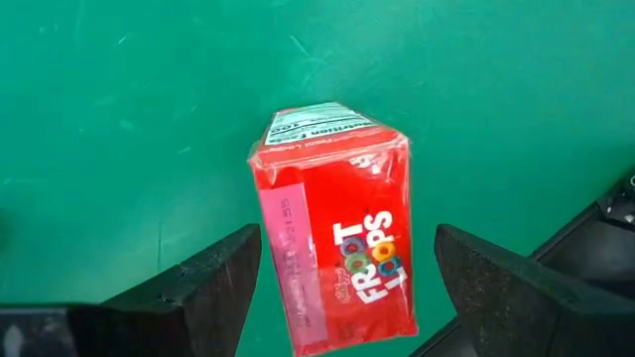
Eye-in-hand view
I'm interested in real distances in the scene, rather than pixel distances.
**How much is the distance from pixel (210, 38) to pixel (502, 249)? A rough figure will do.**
177 millimetres.

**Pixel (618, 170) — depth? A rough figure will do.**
252 millimetres.

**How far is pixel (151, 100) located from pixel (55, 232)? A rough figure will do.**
103 millimetres.

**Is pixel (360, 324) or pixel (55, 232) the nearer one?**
Pixel (360, 324).

